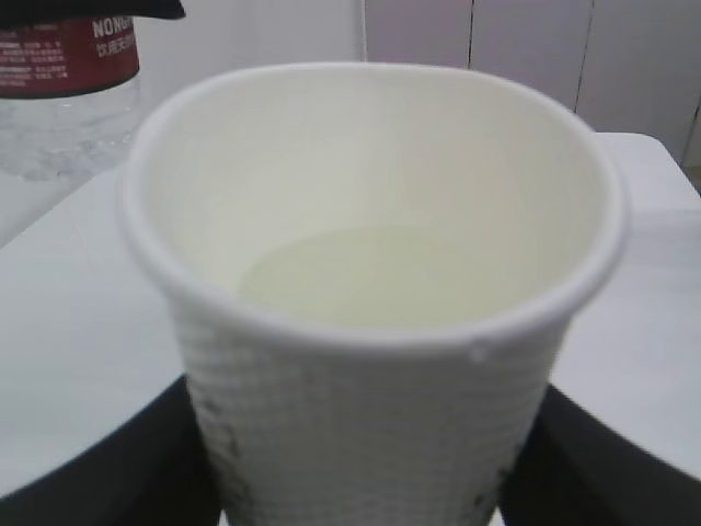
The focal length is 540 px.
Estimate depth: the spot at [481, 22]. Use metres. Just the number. 1.863
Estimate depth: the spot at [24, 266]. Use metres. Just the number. 0.450
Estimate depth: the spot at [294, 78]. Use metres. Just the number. 0.115
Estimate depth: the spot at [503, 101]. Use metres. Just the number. 0.108
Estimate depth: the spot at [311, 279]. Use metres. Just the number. 0.134
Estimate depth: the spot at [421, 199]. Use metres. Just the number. 0.127
